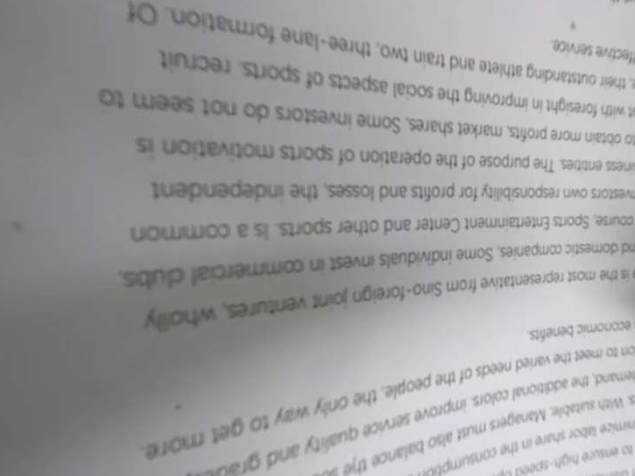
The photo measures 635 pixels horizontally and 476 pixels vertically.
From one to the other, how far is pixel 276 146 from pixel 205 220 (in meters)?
0.015

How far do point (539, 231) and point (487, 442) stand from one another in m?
0.044

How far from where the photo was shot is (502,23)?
0.114m

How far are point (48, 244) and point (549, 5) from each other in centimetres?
10.0

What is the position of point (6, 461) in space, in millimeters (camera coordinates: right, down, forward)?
(-33, 24, 79)

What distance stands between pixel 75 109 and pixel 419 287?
58mm

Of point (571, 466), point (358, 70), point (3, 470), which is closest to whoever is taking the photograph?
point (3, 470)

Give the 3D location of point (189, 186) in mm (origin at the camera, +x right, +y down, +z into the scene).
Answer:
(-16, -7, 91)

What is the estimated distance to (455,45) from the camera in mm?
110

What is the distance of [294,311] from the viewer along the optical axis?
97 mm

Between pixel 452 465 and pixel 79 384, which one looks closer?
pixel 79 384

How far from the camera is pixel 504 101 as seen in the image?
0.377ft

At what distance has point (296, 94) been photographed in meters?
0.098

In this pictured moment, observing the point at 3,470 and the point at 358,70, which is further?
the point at 358,70

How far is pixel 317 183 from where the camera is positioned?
99mm

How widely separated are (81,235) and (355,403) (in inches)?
1.87

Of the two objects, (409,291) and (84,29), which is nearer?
(84,29)

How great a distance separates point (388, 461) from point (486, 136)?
0.201 feet

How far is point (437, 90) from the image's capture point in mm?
109

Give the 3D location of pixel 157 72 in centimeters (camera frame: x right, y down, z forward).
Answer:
(-2.0, -2.1, 9.0)

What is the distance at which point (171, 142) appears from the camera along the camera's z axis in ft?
0.295

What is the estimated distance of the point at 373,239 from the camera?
0.104 meters

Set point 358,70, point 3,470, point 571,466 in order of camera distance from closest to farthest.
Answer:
point 3,470, point 358,70, point 571,466
